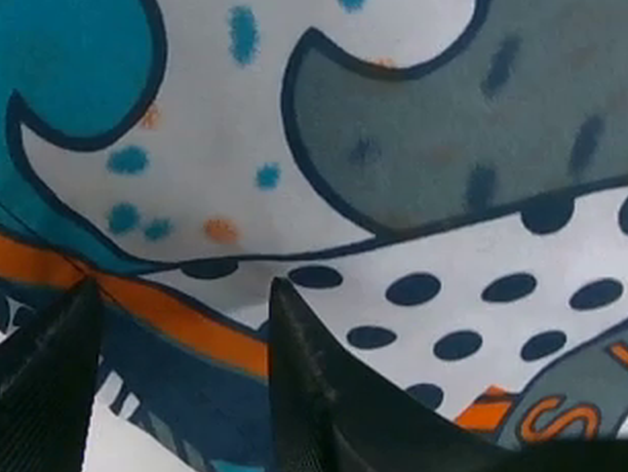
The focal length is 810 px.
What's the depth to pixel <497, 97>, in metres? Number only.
0.142

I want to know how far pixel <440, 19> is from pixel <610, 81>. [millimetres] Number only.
35

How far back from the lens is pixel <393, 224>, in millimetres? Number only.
153

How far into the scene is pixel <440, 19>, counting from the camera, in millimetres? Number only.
131

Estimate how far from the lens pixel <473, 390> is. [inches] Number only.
7.3

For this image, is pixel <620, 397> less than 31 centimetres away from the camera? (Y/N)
Y

